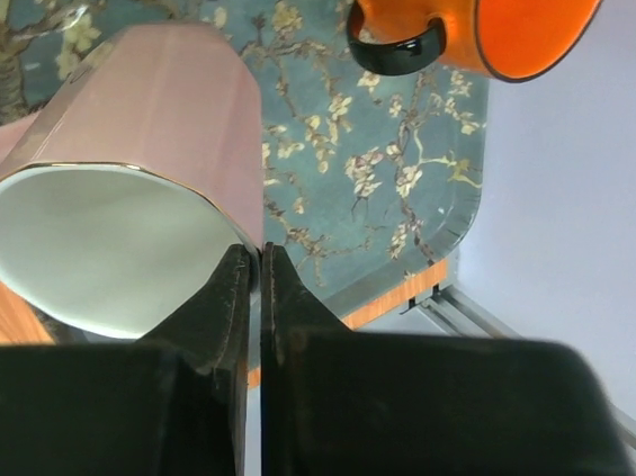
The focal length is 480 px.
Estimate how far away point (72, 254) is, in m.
0.159
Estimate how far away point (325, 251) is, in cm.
34.1
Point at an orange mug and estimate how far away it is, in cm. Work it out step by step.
Pixel: (439, 0)
Endpoints: (351, 9), (597, 9)
Size in the image = 597 - 351 = 246 px
True size ≈ 11.3 cm
Distance from the camera = focal length × true size / size in the image = 480 × 11.3 / 246 = 22.0 cm
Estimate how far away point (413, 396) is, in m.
0.032
